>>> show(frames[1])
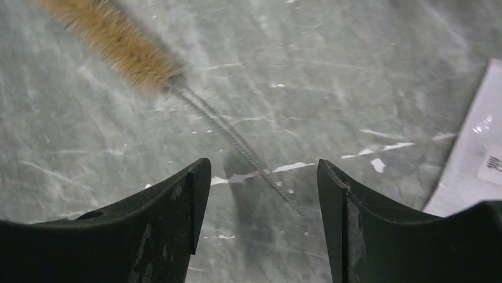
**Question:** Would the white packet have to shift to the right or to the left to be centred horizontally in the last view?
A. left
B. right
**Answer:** A. left

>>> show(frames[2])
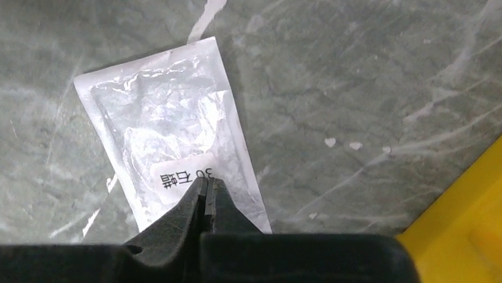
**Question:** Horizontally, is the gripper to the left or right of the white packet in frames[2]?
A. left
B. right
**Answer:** B. right

